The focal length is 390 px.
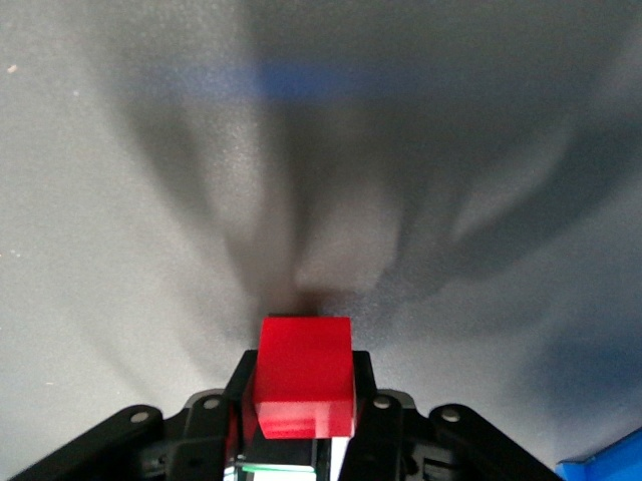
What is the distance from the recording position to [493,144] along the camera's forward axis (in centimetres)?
9.7

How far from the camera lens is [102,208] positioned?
4.51 inches

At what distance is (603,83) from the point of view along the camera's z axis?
0.280ft

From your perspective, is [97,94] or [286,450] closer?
[97,94]

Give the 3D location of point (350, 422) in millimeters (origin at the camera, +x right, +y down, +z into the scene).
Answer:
(9, 63, 134)

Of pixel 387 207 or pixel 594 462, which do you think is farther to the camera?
pixel 594 462

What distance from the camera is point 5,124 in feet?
0.310

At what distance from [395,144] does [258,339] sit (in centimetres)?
10.7

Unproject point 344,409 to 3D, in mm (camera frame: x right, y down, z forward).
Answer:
(7, 56, 128)

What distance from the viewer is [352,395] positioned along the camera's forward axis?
126 millimetres

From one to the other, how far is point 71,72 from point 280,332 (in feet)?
0.326

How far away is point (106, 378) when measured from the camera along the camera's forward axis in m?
0.199

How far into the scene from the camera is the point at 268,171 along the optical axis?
10.4 centimetres

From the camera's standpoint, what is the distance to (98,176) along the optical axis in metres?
0.106

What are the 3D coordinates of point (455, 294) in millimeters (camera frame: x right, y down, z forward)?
(49, 19, 143)

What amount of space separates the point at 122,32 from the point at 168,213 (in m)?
0.051

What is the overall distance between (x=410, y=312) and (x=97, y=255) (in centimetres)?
11.4

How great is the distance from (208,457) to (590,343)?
16.3cm

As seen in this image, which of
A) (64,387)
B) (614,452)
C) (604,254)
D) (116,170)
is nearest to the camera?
(116,170)

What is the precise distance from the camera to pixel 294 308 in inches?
5.94

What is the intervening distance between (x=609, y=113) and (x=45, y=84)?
13.1cm

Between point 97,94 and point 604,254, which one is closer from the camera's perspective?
point 97,94

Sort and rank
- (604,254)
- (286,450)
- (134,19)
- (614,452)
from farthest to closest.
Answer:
(614,452), (286,450), (604,254), (134,19)
